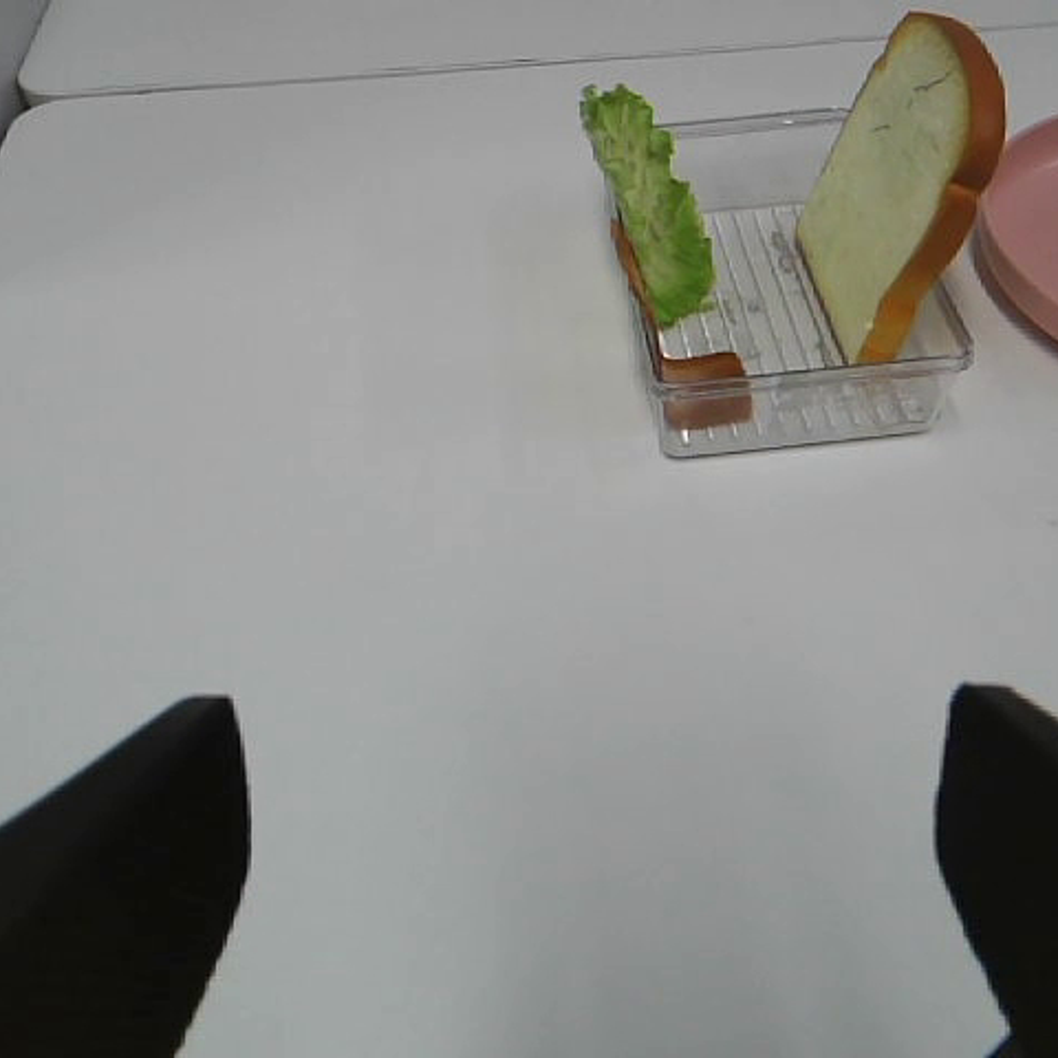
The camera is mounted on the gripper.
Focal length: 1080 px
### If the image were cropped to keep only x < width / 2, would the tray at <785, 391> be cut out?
Yes

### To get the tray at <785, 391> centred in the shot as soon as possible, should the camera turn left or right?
Right

